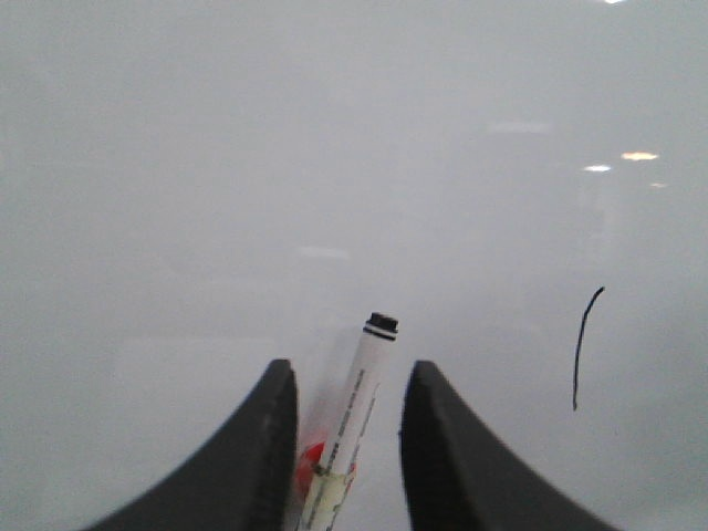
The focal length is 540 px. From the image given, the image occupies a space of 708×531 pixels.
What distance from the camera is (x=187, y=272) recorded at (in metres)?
0.219

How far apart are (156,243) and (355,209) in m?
0.087

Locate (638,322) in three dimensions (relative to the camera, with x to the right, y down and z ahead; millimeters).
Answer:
(179, 50, 346)

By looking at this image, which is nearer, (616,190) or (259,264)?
(259,264)

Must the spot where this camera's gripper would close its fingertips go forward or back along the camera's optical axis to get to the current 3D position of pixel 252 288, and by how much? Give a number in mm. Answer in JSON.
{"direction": "forward", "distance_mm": 115}

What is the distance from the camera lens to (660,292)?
35.4 centimetres

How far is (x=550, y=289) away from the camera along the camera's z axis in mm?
310

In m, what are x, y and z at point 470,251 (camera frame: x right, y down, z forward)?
(0.060, 0.004, 0.283)

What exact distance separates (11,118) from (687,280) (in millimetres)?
388

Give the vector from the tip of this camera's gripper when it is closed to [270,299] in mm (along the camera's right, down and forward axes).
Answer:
(-36, -9, 120)

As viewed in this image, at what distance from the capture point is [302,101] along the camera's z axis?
9.15 inches

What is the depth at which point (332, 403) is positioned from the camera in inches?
10.08

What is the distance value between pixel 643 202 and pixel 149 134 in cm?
28.9

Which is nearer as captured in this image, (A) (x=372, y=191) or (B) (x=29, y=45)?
(B) (x=29, y=45)

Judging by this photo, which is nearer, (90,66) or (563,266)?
(90,66)

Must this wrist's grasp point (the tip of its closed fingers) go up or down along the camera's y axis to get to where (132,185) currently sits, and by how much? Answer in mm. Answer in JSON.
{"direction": "up", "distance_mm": 55}

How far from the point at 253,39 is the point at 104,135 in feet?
0.229

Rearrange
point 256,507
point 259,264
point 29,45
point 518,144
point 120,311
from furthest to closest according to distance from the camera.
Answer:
point 518,144 → point 259,264 → point 120,311 → point 29,45 → point 256,507

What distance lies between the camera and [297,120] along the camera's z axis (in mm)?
232

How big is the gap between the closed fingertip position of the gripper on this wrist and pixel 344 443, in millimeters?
127

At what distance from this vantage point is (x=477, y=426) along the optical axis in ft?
0.288

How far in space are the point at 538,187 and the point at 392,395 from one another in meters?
0.137

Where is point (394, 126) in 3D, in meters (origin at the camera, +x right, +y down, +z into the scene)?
(0.018, -0.054, 0.254)

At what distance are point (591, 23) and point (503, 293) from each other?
158 millimetres

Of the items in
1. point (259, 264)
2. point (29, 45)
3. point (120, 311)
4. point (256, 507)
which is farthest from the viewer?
point (259, 264)

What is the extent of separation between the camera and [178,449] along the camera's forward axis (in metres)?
0.225

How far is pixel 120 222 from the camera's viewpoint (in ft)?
0.675
